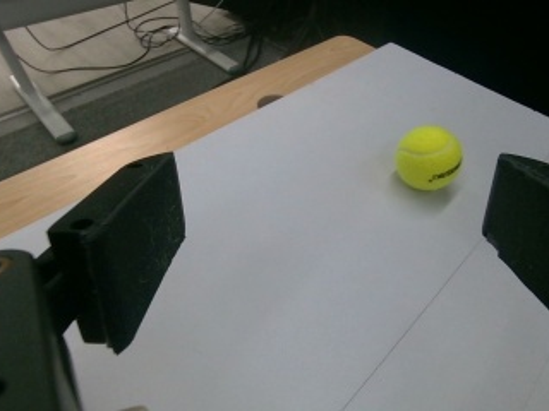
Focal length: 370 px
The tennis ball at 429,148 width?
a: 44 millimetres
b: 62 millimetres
b
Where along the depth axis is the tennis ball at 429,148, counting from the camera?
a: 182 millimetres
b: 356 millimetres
b
